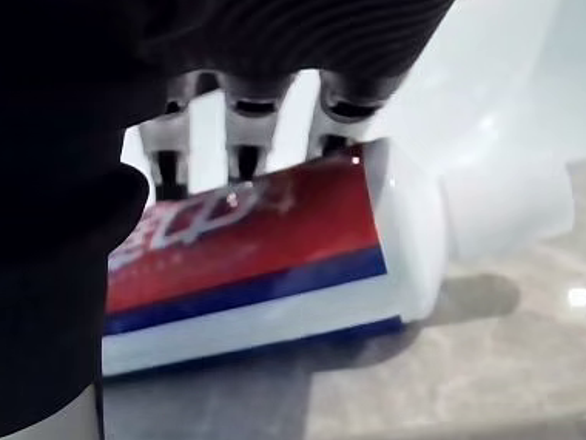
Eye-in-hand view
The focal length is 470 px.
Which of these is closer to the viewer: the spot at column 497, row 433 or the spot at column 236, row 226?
the spot at column 497, row 433

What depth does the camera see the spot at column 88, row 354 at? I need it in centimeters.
roughly 5.8 cm

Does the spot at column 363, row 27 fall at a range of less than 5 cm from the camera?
nope

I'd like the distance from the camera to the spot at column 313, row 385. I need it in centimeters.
roughly 10.8 cm

